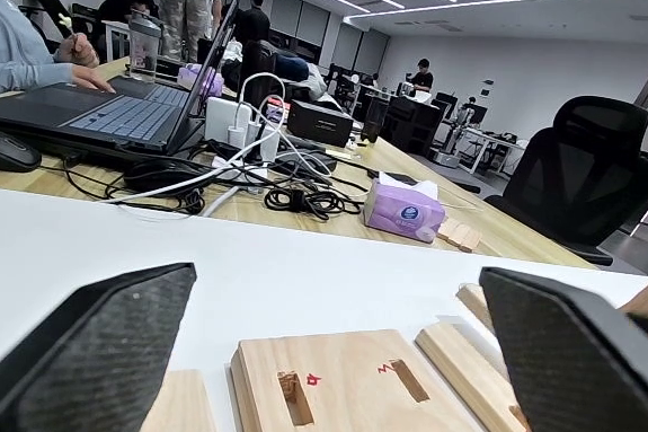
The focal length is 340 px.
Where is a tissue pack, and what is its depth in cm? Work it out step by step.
Pixel: (397, 210)
Opposite edges: (398, 233), (411, 187)
Apparent size = √((411 - 398)² + (233 - 187)²) = 48 px
Physical size ≈ 8.7 cm
Distance = focal length × physical size / apparent size = 340 × 8.7 / 48 = 61.6 cm
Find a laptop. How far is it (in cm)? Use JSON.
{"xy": [151, 117], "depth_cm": 64.3}
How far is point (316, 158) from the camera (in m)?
0.75
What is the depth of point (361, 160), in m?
1.05
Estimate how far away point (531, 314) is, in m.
0.07
